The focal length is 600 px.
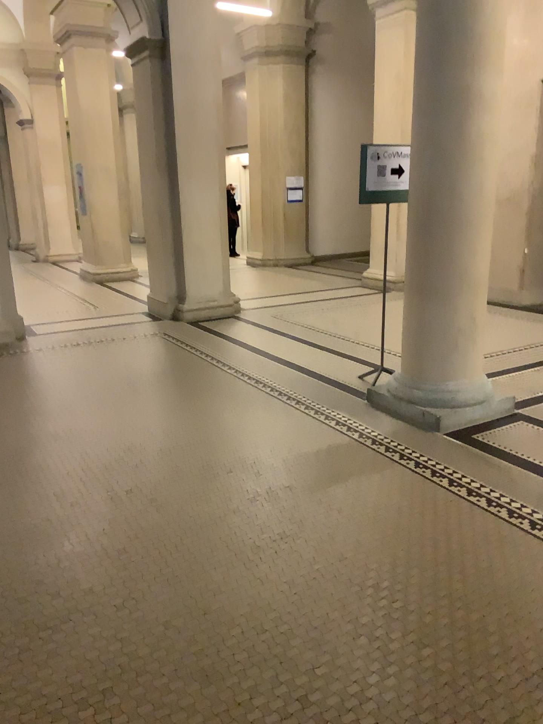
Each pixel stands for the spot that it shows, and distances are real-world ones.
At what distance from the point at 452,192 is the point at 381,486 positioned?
1841mm

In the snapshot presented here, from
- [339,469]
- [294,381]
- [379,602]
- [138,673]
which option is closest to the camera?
[138,673]

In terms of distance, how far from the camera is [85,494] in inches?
124

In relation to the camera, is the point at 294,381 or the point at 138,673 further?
the point at 294,381

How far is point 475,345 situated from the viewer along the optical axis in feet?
13.0

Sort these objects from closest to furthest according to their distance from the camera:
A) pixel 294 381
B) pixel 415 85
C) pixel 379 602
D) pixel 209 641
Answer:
pixel 209 641, pixel 379 602, pixel 415 85, pixel 294 381

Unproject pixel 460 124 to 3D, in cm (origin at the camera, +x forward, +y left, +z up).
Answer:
(358, -114, 137)

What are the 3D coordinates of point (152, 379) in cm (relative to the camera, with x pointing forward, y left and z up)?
(485, 95, -20)

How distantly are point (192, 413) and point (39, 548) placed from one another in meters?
1.66

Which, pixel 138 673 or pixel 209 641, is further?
pixel 209 641

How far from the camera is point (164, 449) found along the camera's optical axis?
365 cm

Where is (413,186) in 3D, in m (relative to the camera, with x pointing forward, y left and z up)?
(3.87, -0.92, 1.08)

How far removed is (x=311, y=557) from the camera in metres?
2.58

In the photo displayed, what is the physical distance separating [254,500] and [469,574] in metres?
1.10

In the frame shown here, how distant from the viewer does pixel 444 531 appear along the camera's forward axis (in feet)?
8.95

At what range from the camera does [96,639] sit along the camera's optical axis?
2117 mm

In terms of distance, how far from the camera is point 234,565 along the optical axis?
2.53 meters

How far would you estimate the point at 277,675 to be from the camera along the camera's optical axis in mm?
1932

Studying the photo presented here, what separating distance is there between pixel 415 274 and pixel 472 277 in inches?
14.9

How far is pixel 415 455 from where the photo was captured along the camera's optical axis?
11.5 ft

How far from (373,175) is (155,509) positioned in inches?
109

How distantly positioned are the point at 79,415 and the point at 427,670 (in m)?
2.96

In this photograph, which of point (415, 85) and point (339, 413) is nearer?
point (415, 85)
